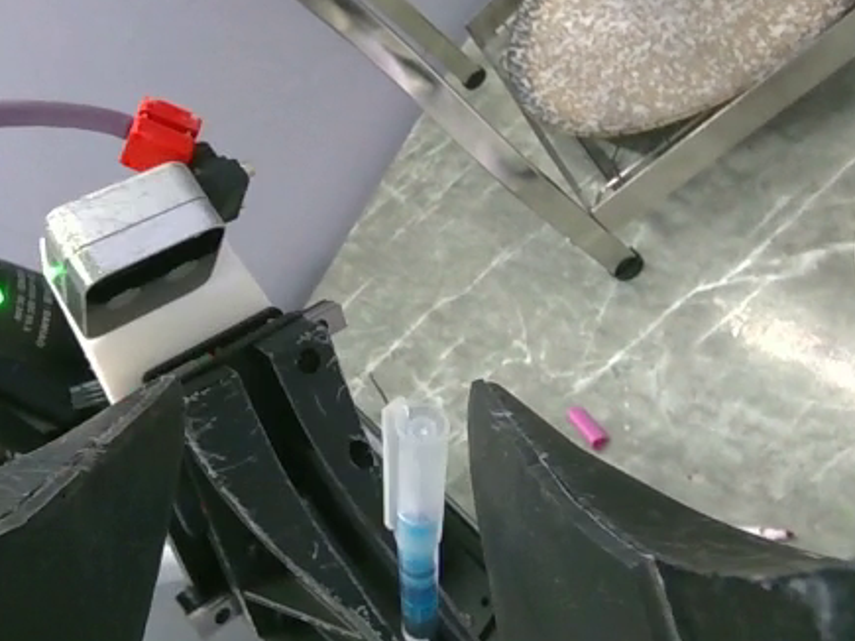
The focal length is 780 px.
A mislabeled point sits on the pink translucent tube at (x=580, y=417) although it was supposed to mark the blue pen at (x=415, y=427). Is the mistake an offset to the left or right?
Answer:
right
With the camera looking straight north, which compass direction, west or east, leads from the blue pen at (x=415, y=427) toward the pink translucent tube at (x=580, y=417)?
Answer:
east
